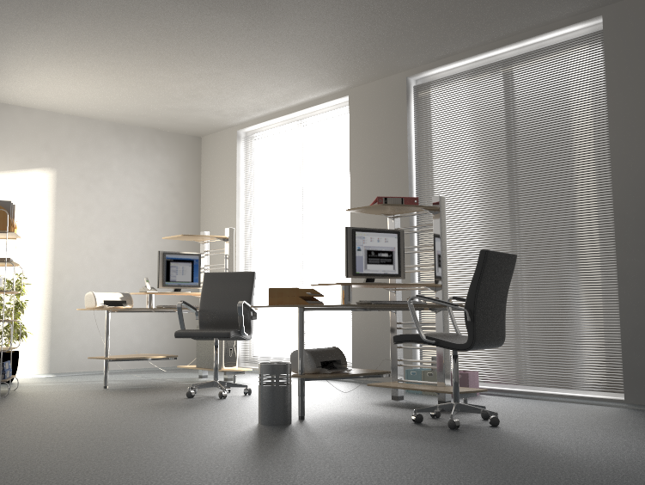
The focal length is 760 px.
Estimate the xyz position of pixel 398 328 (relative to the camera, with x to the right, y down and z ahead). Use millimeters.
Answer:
(606, 677, 6097)

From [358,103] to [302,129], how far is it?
43.8 inches

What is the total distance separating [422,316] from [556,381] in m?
1.44

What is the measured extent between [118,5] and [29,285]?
388cm

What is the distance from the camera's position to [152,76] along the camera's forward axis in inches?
290

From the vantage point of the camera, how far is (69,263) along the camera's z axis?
8.66 metres

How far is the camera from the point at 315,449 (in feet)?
12.7

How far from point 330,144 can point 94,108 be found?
2.74m

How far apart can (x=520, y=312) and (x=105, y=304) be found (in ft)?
12.5

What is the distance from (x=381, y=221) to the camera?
745 centimetres

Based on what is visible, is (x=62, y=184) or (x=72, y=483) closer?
(x=72, y=483)

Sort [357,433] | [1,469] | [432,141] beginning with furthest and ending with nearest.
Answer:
[432,141]
[357,433]
[1,469]

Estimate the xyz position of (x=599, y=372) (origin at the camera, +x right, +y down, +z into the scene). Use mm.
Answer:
(2066, 970, 5794)

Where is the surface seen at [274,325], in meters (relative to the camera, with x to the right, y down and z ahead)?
(-0.55, 0.94, 8.70)

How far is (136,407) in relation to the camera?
5.61m

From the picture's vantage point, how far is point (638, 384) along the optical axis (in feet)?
18.0

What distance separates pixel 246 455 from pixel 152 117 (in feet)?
19.8

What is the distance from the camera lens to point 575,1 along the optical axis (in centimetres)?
571

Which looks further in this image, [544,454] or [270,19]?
[270,19]

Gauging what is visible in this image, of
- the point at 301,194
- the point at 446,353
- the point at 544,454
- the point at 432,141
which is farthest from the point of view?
the point at 301,194

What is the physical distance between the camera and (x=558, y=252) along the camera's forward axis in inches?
240

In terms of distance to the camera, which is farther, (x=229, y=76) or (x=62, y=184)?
(x=62, y=184)

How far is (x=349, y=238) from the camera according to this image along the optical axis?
18.5 ft
